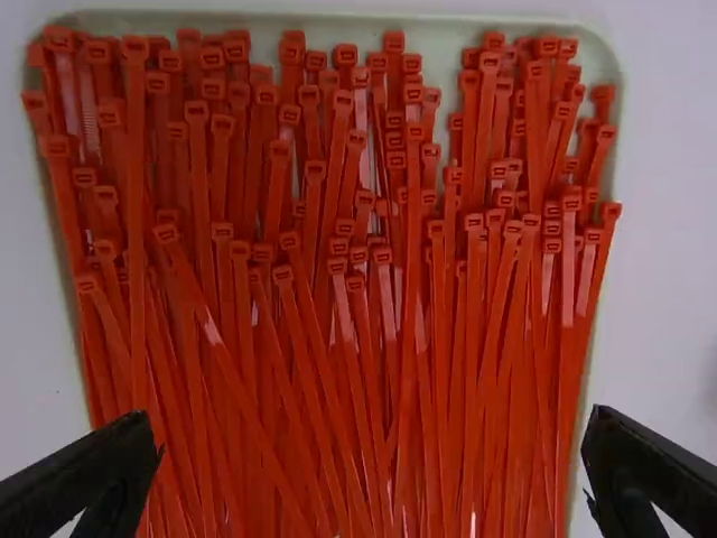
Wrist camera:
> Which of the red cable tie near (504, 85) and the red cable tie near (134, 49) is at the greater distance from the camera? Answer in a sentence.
It would be the red cable tie near (504, 85).
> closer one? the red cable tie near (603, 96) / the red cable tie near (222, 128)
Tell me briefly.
Looks like the red cable tie near (222, 128).
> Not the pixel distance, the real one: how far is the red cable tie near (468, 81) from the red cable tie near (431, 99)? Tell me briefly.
1.9 cm
